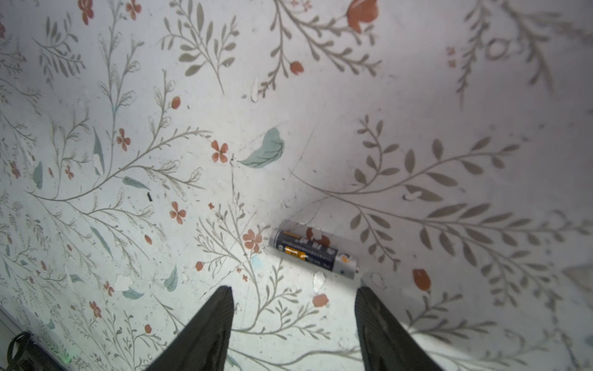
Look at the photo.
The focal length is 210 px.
distance camera to the dark battery at column 313, row 252:
95 mm
3D distance between the dark battery at column 313, row 252 and point column 83, row 91:
193 mm
point column 184, row 190 observed depth:
131 mm
point column 83, row 91 distance from lens:
150 mm
